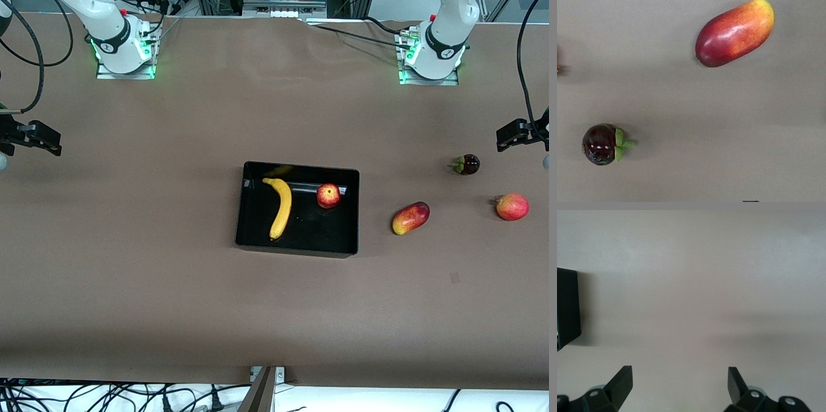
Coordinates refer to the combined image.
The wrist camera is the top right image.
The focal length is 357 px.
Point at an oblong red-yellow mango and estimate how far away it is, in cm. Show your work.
Position in the image: (734, 32)
Edges: (695, 53), (773, 13)
Apparent size = √((773 − 695)² + (53 − 13)²) = 88 px
Actual size ≈ 11.7 cm
Distance = focal length × actual size ÷ apparent size = 357 × 11.7 ÷ 88 = 47.5 cm
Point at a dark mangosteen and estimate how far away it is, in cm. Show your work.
Position in the image: (601, 143)
Edges: (589, 160), (620, 128)
Apparent size = √((620 − 589)² + (160 − 128)²) = 45 px
Actual size ≈ 6.6 cm
Distance = focal length × actual size ÷ apparent size = 357 × 6.6 ÷ 45 = 52.4 cm
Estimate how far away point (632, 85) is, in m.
0.55
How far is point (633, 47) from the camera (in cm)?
53.4
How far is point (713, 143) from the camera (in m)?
0.57
